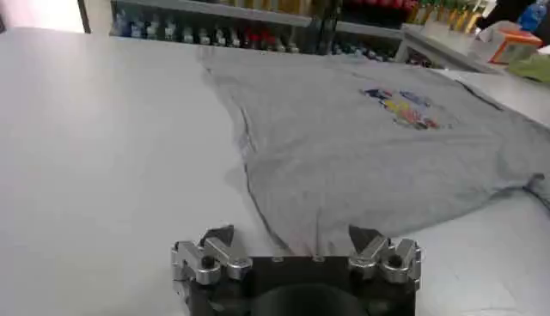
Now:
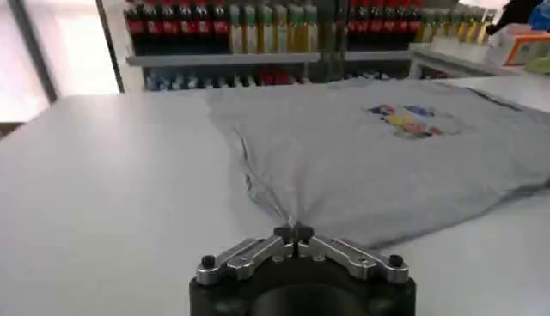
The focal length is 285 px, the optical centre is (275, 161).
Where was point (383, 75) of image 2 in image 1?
[370, 52]
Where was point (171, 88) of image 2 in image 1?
[145, 32]
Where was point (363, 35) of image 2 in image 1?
[359, 6]
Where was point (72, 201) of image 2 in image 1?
[35, 166]
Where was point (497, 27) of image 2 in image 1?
[489, 22]
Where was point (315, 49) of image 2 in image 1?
[307, 12]
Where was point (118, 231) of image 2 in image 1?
[94, 209]
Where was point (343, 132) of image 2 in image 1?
[339, 115]
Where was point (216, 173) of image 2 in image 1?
[206, 148]
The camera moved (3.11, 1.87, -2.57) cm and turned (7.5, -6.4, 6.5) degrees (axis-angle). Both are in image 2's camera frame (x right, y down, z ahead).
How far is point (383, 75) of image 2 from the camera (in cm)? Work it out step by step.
In image 1: (370, 52)
Lens distortion: small
Without the rotation = (370, 52) rotated by (-7.5, 6.4, -6.5) degrees = (391, 78)
Shift in x = 391 − 383 = 8 px, too small to triangulate
Depth by eye ≈ 151.2 cm
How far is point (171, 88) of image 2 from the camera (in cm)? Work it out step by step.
In image 1: (145, 32)
Lens distortion: small
Without the rotation = (145, 32) rotated by (-7.5, 6.4, -6.5) degrees = (176, 91)
Shift in x = 176 − 171 = 5 px, too small to triangulate
Depth by eye ≈ 136.0 cm
